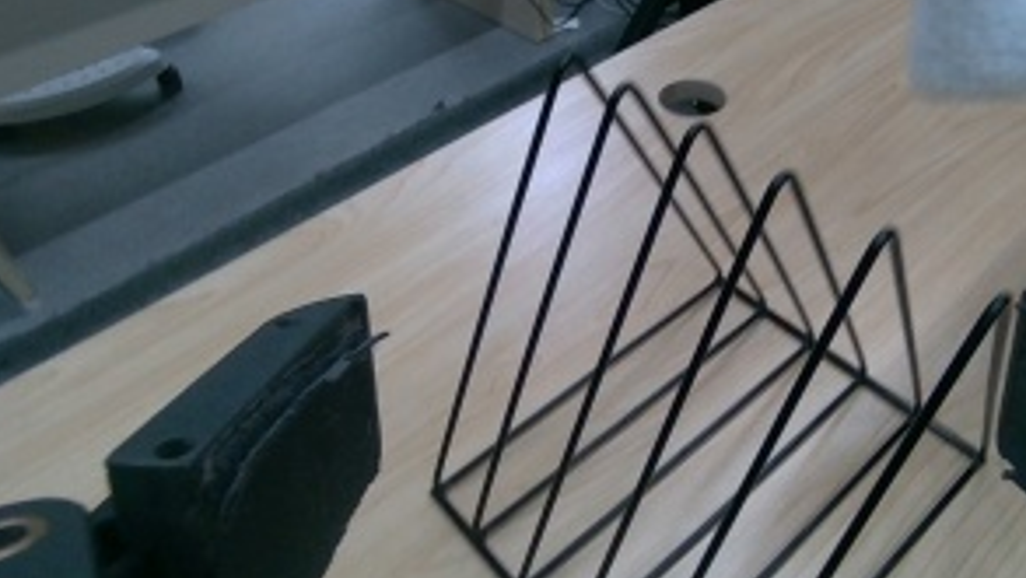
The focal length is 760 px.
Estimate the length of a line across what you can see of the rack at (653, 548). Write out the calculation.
Physical span ≈ 23.5 cm
Edge pixels: (482, 313), (903, 556)
Span in pixels = √((903 - 482)² + (556 - 313)²) = 486 px
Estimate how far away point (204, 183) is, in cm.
146.1
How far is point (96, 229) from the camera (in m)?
1.38
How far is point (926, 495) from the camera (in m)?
0.33
